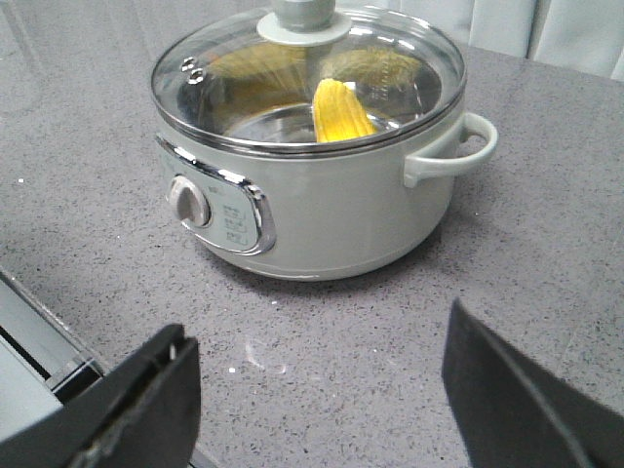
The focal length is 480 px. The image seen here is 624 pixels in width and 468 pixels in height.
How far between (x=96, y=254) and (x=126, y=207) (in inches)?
2.52

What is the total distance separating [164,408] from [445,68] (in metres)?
0.346

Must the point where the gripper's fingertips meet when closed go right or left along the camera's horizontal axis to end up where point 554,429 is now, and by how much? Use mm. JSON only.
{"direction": "right", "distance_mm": 32}

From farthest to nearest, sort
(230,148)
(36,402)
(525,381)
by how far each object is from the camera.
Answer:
(36,402), (230,148), (525,381)

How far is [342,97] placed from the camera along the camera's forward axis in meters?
0.415

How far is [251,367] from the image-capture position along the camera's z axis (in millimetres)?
339

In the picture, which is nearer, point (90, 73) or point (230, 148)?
point (230, 148)

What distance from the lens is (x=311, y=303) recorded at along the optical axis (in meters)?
0.377

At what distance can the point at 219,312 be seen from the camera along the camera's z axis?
1.228 feet

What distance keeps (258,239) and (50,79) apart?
0.536 metres

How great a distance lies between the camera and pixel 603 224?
1.402ft

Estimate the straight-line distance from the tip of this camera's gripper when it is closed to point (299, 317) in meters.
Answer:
0.255

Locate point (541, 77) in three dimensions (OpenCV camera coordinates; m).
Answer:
(0.302, -0.189, 0.629)

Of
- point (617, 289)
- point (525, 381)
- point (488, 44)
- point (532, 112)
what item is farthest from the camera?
point (488, 44)

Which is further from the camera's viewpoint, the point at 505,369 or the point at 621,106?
the point at 621,106

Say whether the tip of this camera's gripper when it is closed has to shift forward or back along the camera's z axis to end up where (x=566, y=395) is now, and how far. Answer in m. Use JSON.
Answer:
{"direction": "back", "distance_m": 0.039}

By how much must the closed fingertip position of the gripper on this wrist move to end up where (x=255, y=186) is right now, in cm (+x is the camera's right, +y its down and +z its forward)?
(-3.7, -5.5, 18.8)

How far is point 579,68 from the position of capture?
0.641 m

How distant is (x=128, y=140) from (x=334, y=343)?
0.362m

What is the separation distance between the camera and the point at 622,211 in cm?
43.9

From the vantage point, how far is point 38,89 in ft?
2.188

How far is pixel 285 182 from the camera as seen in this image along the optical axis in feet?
0.986

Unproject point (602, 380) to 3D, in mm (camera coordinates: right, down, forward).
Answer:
(194, 105, 320)

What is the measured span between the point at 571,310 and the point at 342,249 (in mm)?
180

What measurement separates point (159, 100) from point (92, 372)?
7.87 inches

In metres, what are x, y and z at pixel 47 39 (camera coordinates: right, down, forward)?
(-0.432, -0.303, 0.800)

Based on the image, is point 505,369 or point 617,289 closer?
point 505,369
